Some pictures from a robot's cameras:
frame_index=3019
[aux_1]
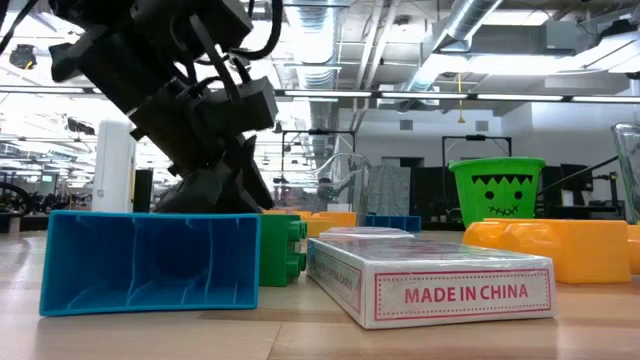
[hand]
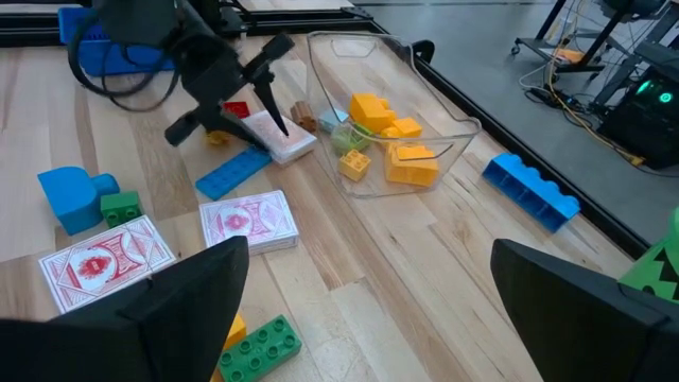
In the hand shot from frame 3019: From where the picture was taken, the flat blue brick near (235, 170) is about 0.424 m away.
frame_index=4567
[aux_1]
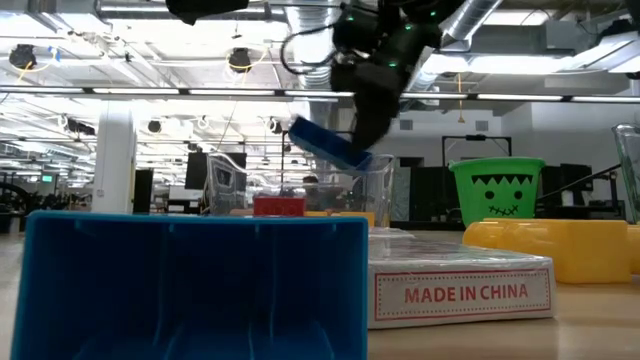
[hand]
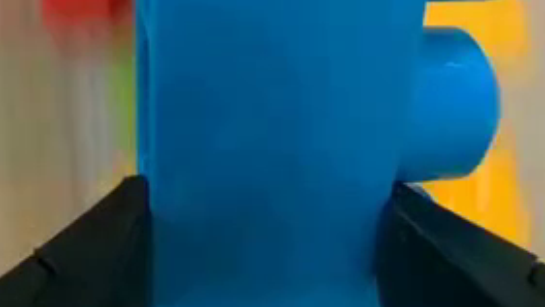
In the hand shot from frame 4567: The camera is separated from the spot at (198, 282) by 0.100 m.
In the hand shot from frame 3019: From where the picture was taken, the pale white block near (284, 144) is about 0.460 m away.
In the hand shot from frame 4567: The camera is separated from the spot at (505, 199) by 0.197 m.
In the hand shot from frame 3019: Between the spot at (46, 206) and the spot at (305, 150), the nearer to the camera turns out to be the spot at (46, 206).
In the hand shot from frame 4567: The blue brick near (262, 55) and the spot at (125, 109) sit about 0.146 m from each other.
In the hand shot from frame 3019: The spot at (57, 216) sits 0.316 m from the camera.
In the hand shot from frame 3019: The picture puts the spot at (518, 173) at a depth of 0.494 m.
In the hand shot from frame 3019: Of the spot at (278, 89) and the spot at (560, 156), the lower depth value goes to the spot at (278, 89).
